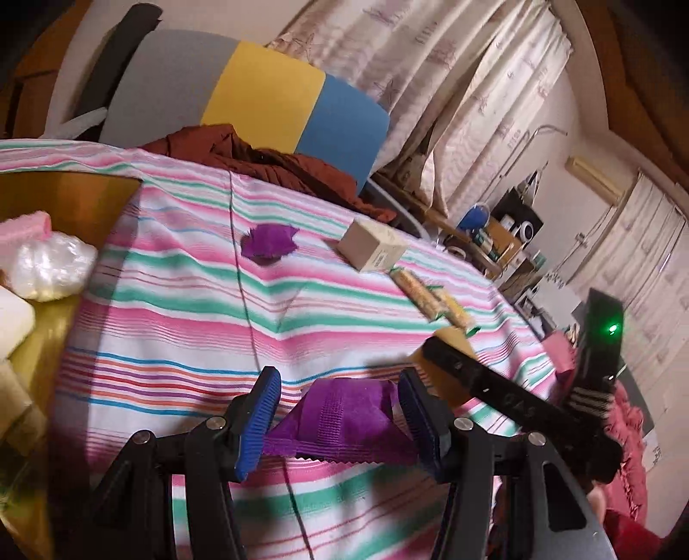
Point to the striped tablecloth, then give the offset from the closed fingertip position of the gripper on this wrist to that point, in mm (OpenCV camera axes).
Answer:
[181, 310], offset (-106, -28, 26)

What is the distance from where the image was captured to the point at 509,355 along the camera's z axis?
40.2 cm

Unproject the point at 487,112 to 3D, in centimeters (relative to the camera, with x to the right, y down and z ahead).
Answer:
(89.6, -113.4, 109.6)

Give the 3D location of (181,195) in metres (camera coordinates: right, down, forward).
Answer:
(-0.185, -0.124, 0.254)

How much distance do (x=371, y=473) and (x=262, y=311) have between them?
0.144 m

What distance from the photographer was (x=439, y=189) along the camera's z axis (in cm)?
132.3

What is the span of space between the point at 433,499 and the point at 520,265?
2717 mm

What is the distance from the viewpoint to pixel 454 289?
522mm

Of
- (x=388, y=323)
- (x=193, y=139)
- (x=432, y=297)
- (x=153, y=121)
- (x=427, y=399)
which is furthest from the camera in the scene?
(x=153, y=121)

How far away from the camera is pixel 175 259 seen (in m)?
0.182

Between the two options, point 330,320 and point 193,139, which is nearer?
point 330,320

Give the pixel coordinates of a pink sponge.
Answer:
(26, 226)

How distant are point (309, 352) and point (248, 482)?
0.358ft

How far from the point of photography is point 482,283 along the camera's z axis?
73.3cm

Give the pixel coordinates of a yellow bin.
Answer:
(64, 202)

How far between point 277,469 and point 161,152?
0.559 metres

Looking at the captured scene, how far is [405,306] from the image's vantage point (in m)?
0.340

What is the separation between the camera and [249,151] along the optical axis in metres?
0.513

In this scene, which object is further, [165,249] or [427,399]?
[165,249]

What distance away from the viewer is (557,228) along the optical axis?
2082 millimetres

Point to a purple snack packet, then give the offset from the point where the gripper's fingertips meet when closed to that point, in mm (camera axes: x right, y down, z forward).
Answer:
(344, 420), offset (2, 5, -48)
